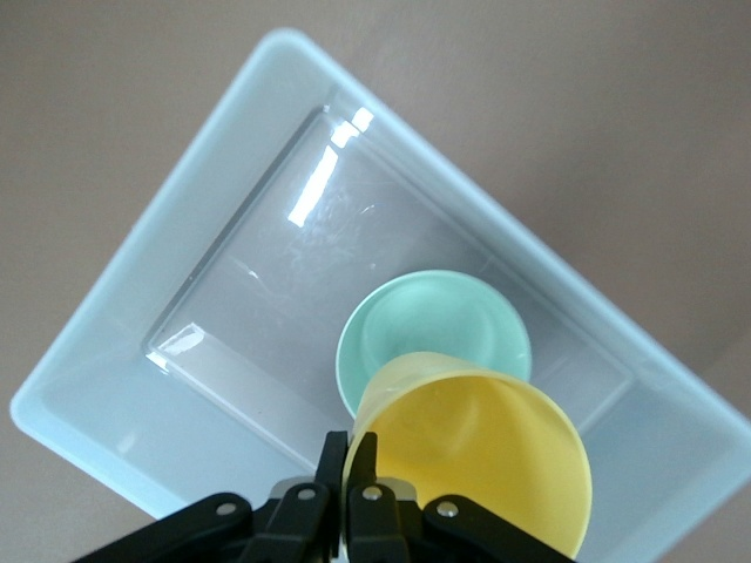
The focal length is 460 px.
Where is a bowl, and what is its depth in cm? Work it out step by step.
Pixel: (434, 323)
Edges: (336, 354), (519, 316)
Span in the image = sqrt((519 - 336)^2 + (354 - 316)^2) = 187 px
Physical span ≈ 12.3 cm
Distance from the camera = focal length * physical span / span in the image = 460 * 12.3 / 187 = 30.3 cm
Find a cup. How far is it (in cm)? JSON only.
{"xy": [493, 459], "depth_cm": 19.5}
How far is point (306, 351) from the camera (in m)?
0.33
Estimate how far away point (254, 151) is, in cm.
25.6
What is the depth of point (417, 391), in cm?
22.5
